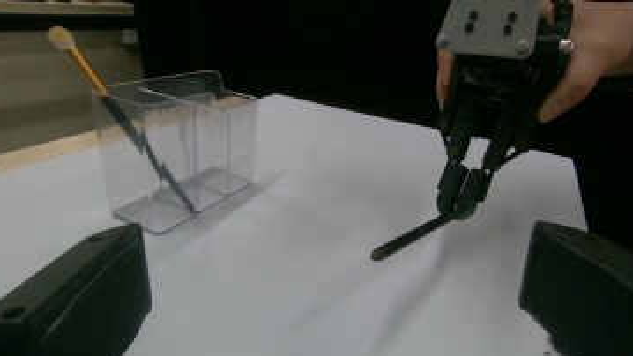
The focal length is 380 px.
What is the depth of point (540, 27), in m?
0.221
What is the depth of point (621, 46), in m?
0.248
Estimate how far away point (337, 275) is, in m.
0.274
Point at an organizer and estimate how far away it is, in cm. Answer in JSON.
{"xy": [175, 124], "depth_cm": 26.7}
